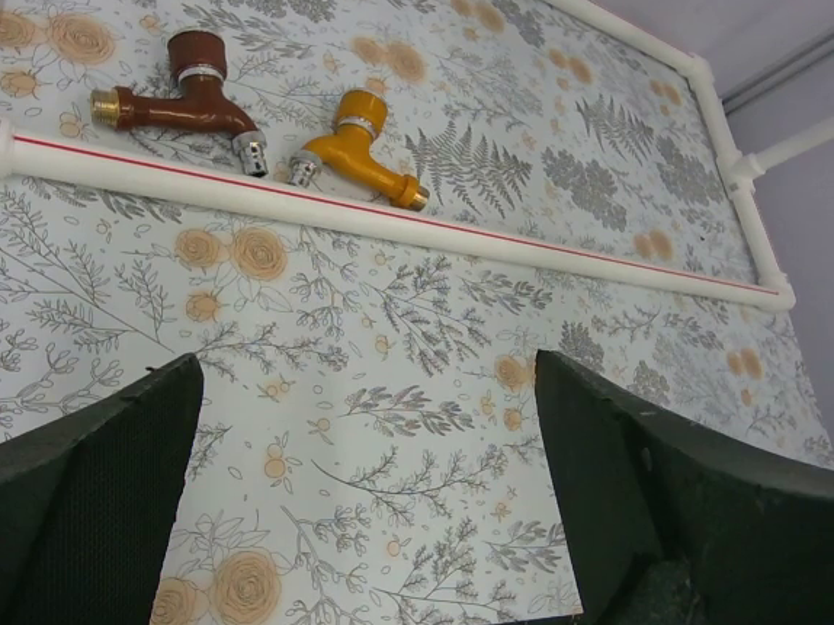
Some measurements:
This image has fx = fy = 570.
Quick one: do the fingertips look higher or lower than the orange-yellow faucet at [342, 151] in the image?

lower

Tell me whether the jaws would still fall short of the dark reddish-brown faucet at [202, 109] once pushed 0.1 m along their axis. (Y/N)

Y

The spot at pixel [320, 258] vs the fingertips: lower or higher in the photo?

higher

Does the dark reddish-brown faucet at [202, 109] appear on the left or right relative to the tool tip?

left

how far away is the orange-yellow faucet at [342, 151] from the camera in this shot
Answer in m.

around 0.421 m

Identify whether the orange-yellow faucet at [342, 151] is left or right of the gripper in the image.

left

